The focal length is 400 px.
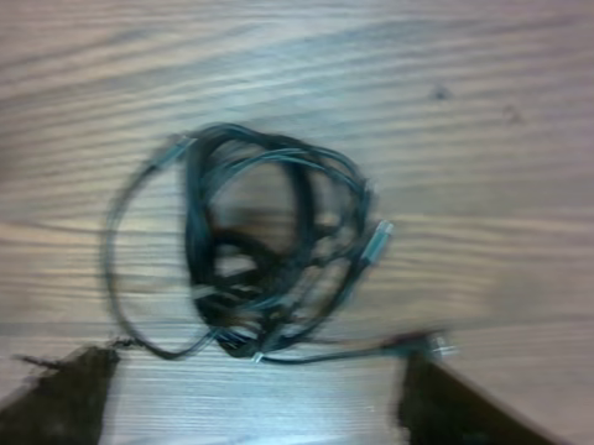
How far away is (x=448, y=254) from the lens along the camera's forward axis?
27.8cm

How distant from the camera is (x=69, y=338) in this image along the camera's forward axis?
0.890 feet

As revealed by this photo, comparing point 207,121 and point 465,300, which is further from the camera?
point 465,300

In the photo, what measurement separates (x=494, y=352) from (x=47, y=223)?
12.64 inches

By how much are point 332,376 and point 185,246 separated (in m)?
0.139

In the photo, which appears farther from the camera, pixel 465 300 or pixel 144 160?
pixel 465 300

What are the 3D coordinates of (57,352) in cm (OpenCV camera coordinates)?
(-17.2, 9.4, 27.2)

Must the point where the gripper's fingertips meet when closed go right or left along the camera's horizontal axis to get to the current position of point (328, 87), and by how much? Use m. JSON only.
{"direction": "right", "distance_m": 0.028}

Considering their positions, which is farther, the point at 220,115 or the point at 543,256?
the point at 543,256

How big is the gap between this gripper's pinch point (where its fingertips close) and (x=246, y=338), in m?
0.189

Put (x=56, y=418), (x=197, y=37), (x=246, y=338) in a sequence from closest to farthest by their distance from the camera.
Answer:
(x=56, y=418) → (x=197, y=37) → (x=246, y=338)

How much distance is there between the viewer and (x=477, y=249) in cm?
27.9

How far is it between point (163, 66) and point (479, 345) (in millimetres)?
284

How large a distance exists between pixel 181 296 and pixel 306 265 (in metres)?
0.088

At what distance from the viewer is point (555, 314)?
29.1 centimetres

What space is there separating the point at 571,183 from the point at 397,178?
0.370 feet

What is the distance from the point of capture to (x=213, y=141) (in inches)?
10.05

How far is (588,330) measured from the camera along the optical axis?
0.965ft

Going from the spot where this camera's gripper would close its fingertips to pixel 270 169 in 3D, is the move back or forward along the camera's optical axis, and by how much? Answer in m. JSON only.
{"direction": "forward", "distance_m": 0.166}

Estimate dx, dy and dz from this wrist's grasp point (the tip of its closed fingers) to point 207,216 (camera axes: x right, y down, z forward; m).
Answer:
(-0.051, -0.038, 0.168)

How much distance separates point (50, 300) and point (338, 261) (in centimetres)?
20.2

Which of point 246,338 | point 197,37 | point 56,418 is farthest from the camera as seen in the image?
point 246,338

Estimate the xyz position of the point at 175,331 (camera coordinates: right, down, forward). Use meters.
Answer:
(-0.086, 0.077, 0.275)

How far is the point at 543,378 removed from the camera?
0.299 meters

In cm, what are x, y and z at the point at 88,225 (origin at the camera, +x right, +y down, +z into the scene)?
(-14.1, 0.2, 25.9)

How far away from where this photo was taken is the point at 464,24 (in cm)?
25.4

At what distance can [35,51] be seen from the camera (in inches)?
9.38
